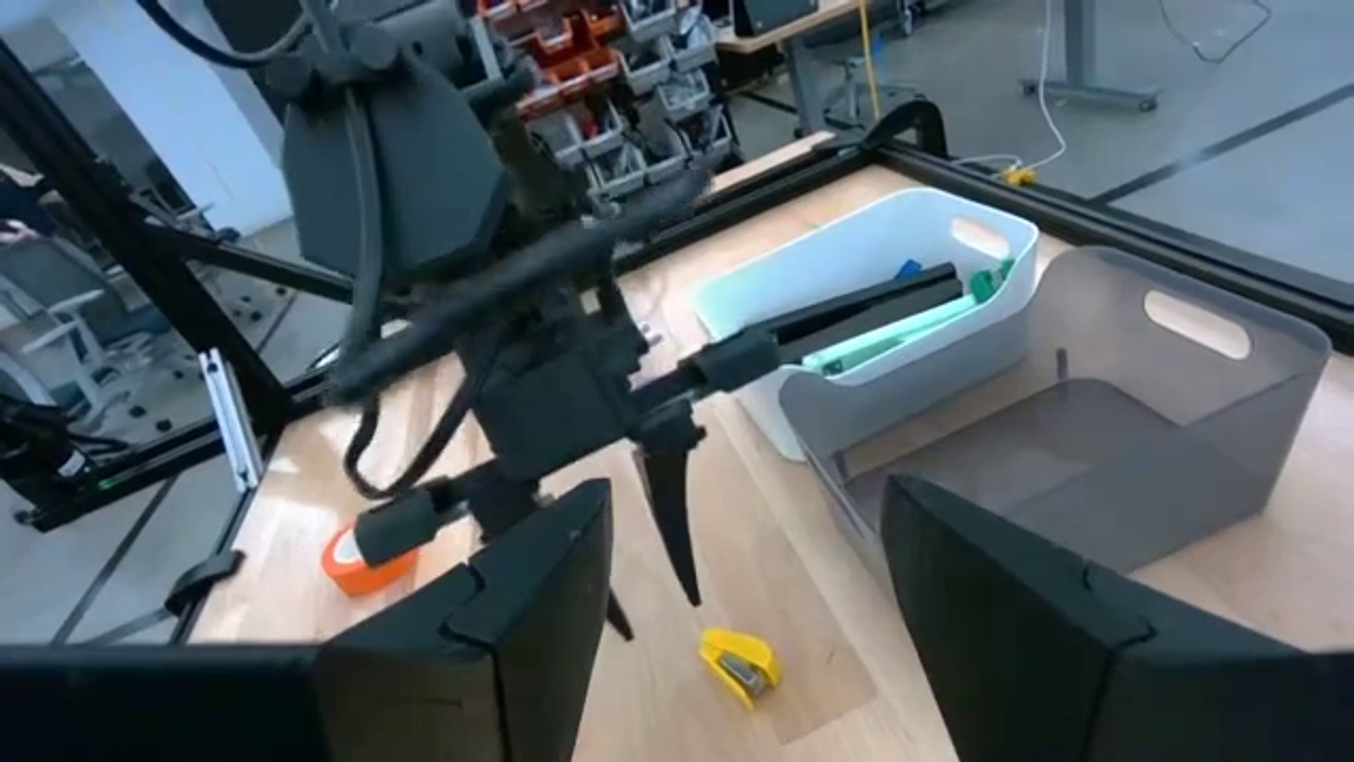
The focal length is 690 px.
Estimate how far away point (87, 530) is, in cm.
278.5
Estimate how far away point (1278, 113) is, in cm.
226.0
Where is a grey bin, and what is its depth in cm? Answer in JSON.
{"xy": [1115, 432], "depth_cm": 35.9}
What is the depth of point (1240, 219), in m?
1.897
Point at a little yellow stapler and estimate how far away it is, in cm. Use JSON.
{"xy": [735, 655], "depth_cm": 31.4}
